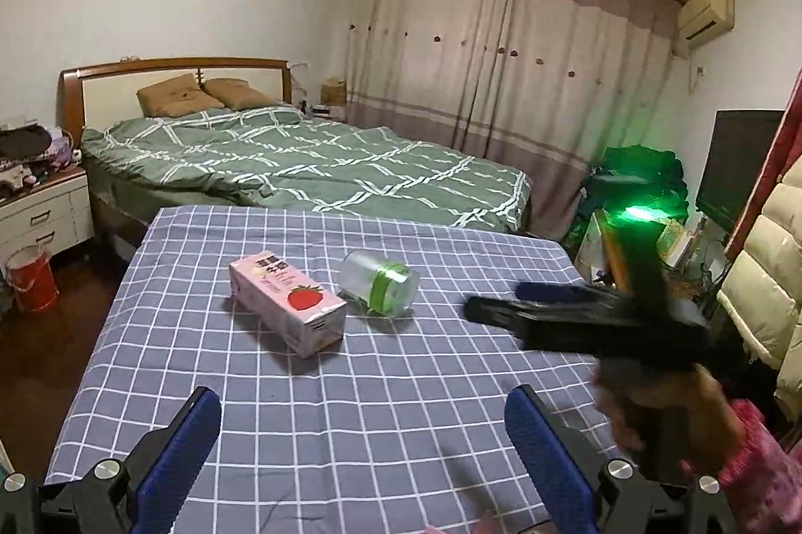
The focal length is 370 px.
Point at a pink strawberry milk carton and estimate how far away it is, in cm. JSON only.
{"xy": [290, 303], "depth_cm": 30.6}
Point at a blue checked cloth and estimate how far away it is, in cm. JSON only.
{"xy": [362, 426], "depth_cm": 25.9}
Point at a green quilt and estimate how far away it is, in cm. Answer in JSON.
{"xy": [314, 168], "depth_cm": 137.3}
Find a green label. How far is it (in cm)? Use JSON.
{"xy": [380, 282], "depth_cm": 35.8}
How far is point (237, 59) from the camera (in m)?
2.23
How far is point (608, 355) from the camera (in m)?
0.17
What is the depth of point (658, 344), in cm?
15.6
